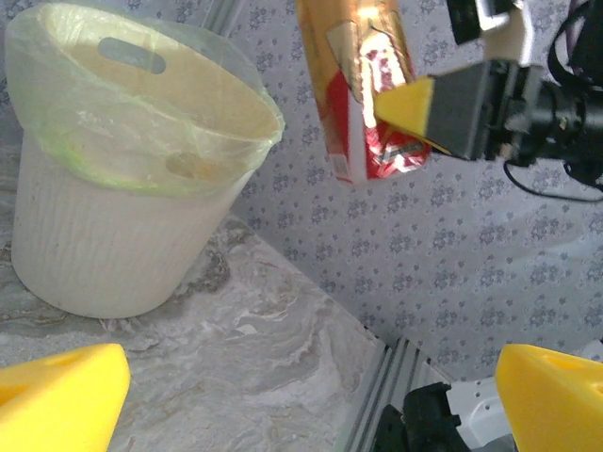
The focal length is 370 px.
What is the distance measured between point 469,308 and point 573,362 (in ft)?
2.414

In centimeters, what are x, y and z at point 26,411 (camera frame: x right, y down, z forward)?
(-4.8, 3.2, 6.3)

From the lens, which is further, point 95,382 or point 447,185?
point 447,185

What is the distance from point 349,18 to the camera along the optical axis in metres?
0.236

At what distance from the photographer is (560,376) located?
0.233 ft

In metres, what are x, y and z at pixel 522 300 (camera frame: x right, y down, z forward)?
(0.415, 0.142, 0.702)

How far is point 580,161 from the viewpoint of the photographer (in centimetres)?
28.4

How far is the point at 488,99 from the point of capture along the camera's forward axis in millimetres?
233

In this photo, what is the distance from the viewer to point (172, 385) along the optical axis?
0.450 meters

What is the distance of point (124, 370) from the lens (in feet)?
0.311

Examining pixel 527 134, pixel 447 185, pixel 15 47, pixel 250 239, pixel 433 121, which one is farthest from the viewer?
pixel 250 239

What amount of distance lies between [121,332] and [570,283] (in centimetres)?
74.2

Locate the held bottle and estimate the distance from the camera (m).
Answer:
[362, 94], 0.241 m

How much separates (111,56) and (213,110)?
14.3 cm

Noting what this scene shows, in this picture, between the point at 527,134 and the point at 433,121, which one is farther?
the point at 527,134

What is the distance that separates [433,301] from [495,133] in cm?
58.1

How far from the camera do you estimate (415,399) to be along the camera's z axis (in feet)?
1.611

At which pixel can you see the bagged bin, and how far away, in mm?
(103, 254), 395 mm

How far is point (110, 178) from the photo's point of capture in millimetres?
330
